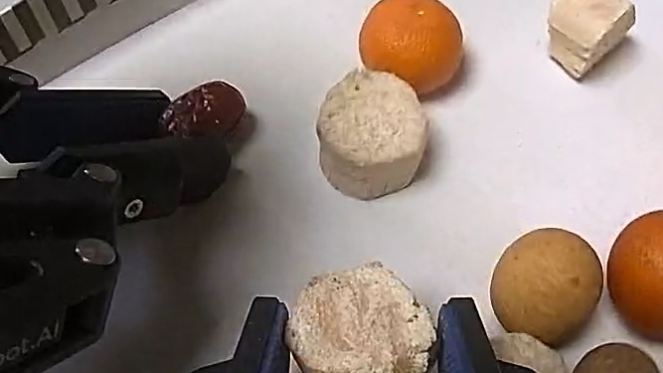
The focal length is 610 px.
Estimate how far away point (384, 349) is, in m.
0.107
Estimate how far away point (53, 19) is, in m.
0.175
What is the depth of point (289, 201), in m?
0.164
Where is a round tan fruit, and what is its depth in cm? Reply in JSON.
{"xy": [550, 275], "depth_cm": 12.7}
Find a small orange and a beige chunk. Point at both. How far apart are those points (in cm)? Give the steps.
Small orange: pixel (412, 37), depth ≈ 16.7 cm
Beige chunk: pixel (588, 19), depth ≈ 16.8 cm
Difference in the image plane ≈ 5.3 cm
Depth difference = 16.8 − 16.7 = 0.1 cm
Straight-line distance = √(difference in the image plane² + depth difference²) = √(5.3² + 0.1²) = 5.3 cm
